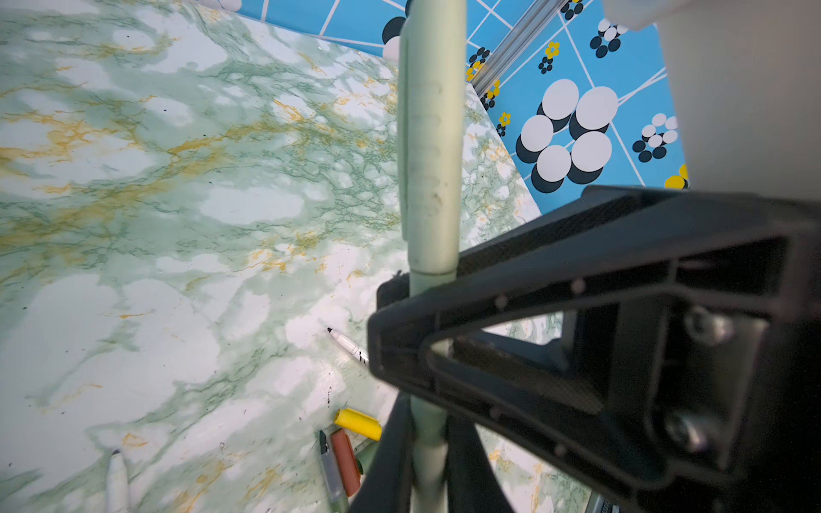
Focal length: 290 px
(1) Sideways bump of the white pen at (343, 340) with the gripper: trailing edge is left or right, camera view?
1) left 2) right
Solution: 2
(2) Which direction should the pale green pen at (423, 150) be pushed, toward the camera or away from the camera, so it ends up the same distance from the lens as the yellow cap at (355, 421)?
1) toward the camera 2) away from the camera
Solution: 2
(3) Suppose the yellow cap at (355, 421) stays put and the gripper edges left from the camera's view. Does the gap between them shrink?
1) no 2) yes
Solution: 2
